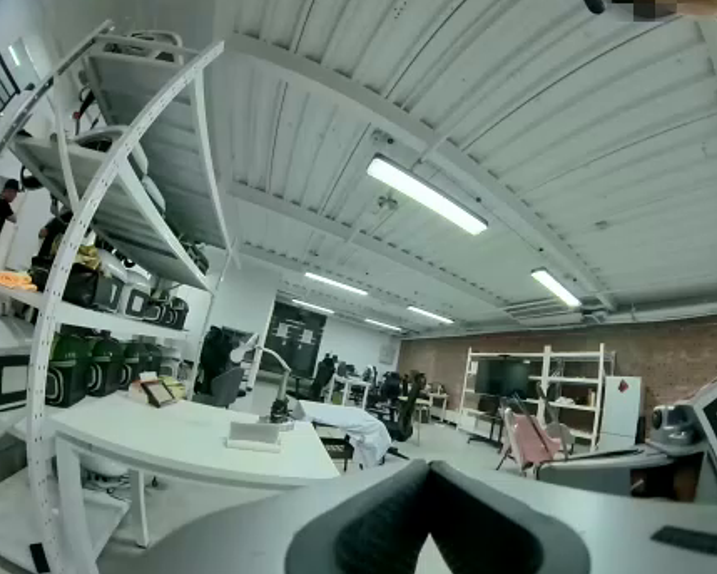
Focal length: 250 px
The grey box at [254, 435] has a depth from the camera of 2.4 ft.
The surface at [448, 415] is at a depth of 15.1 ft.
Relative to the camera, the surface at [582, 327] sits at a depth of 11.0 ft.
In the depth comparison of the surface at [614, 159] and the surface at [447, 440], the closer one is the surface at [614, 159].
The camera sees the surface at [442, 392] at a depth of 17.1 ft.
